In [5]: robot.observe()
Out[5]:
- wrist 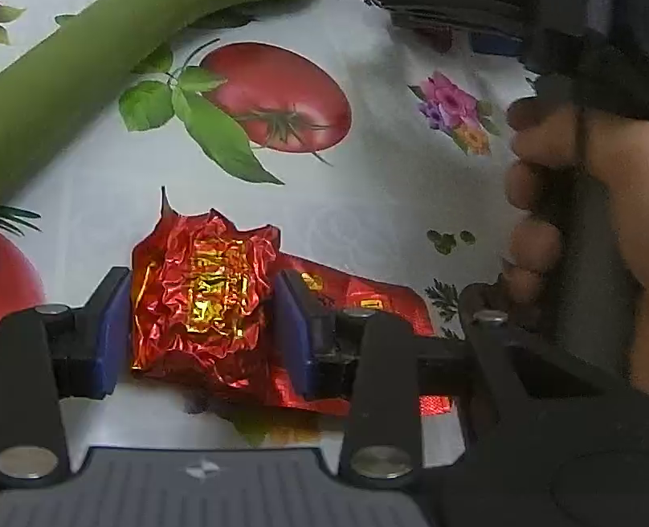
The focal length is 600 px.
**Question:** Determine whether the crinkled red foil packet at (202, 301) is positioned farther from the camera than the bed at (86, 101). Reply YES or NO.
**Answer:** NO.

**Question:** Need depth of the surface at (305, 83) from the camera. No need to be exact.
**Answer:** Measured from the camera, the surface at (305, 83) is 27 cm away.

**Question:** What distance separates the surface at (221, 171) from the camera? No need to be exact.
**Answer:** The distance between the lens and the surface at (221, 171) is 22 cm.

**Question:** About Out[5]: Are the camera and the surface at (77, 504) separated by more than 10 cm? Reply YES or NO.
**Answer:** NO.

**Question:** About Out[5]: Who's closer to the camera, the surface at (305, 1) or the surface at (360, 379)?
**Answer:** Checking the surface at (305, 1) against the surface at (360, 379), the one with less depth is the surface at (360, 379).

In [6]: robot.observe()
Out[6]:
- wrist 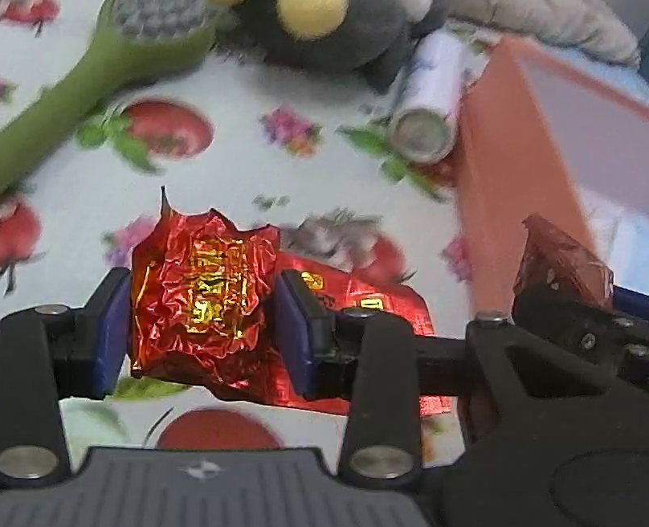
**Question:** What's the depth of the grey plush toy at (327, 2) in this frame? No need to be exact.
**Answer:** Looking through the camera, the grey plush toy at (327, 2) is about 45 cm away.

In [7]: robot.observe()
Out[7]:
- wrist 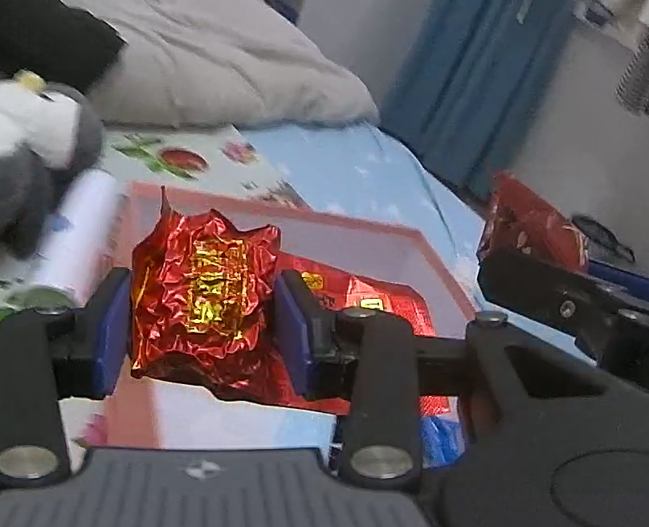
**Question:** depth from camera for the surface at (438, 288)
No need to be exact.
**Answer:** Measured from the camera, the surface at (438, 288) is 59 cm away.

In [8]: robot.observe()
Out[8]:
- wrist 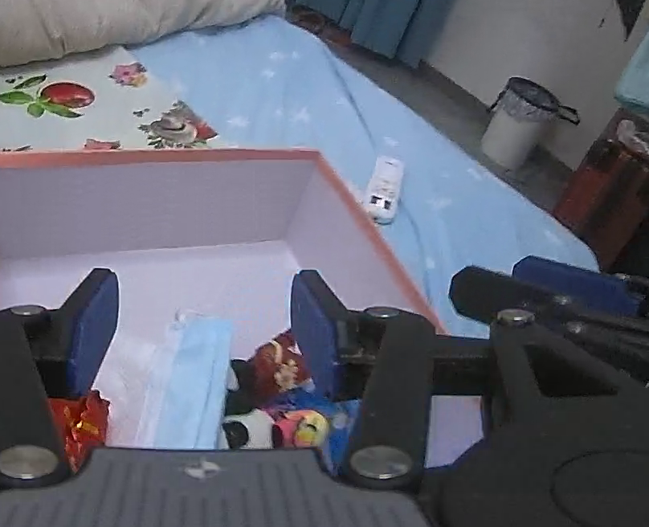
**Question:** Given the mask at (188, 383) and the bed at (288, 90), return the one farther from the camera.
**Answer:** Comparing how far the mask at (188, 383) and the bed at (288, 90) are from the camera, the farther is the bed.

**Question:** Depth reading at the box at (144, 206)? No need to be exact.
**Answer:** The camera depth at the box at (144, 206) is 52 cm.

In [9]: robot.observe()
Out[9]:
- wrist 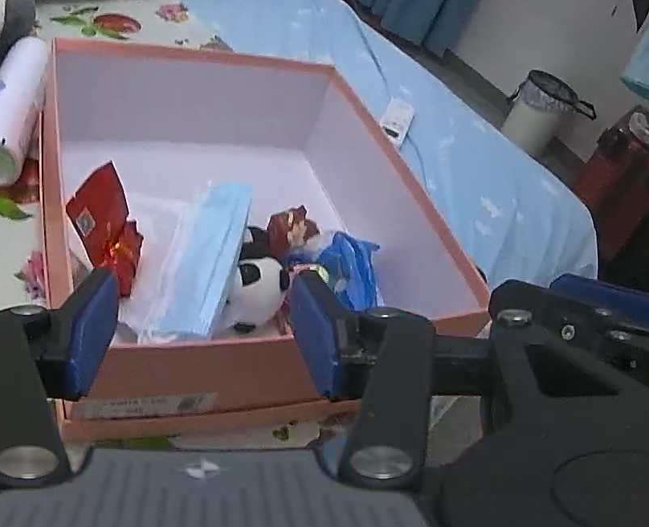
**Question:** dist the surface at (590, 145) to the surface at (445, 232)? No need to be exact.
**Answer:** Between the surface at (590, 145) and the surface at (445, 232), the distance is 206 cm.

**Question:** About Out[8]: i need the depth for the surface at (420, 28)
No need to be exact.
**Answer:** From where the picture was taken, the surface at (420, 28) is about 234 cm away.

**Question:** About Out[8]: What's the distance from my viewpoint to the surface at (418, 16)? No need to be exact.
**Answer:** The camera's distance to the surface at (418, 16) comes out to 231 cm.

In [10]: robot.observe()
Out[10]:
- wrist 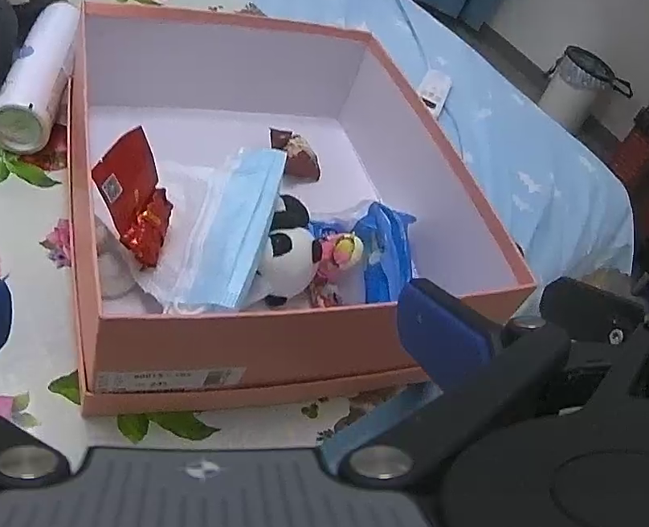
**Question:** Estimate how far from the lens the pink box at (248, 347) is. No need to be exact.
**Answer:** The depth of the pink box at (248, 347) is 35 cm.

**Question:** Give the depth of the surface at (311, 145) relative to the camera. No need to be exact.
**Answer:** Looking through the camera, the surface at (311, 145) is about 64 cm away.

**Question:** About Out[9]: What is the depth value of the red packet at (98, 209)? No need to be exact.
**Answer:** The estimated depth of the red packet at (98, 209) from the camera is 40 cm.

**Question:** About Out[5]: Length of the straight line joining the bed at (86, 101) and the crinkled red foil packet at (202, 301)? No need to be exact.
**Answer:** The direct distance between the bed at (86, 101) and the crinkled red foil packet at (202, 301) works out to 9 cm.

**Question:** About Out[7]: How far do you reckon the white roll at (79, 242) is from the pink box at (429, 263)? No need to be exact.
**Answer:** The white roll at (79, 242) and the pink box at (429, 263) are 34 cm apart.

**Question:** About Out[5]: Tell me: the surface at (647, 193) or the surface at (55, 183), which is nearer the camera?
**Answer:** Looking at the surface at (647, 193) and the surface at (55, 183), what sits nearer the lens is the surface at (647, 193).

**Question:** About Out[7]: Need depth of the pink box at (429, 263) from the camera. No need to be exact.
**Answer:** Looking through the camera, the pink box at (429, 263) is about 61 cm away.

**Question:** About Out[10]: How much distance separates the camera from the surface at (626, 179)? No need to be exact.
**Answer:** Seen from the camera, the surface at (626, 179) lies at a depth of 168 cm.

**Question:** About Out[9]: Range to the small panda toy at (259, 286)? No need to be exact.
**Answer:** The distance from the camera to the small panda toy at (259, 286) is 47 cm.

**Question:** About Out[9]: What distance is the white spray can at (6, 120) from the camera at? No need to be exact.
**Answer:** Relative to the camera, the white spray can at (6, 120) sits at a depth of 48 cm.

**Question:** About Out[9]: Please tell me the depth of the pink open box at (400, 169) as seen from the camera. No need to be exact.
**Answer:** The distance between the lens and the pink open box at (400, 169) is 55 cm.

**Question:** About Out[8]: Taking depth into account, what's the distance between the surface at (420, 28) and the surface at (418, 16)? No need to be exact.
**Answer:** A string stretched from the surface at (420, 28) to the surface at (418, 16) would measure 5 cm.

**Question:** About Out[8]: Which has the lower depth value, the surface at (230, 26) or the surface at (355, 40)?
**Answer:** Weighing the surface at (230, 26) against the surface at (355, 40) for camera distance, the nearer is the surface at (230, 26).

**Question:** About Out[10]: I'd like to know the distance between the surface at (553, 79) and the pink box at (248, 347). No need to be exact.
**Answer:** The estimated distance from the pink box at (248, 347) to the surface at (553, 79) is 213 cm.

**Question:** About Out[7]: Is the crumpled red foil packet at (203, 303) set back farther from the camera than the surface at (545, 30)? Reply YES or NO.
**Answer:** NO.

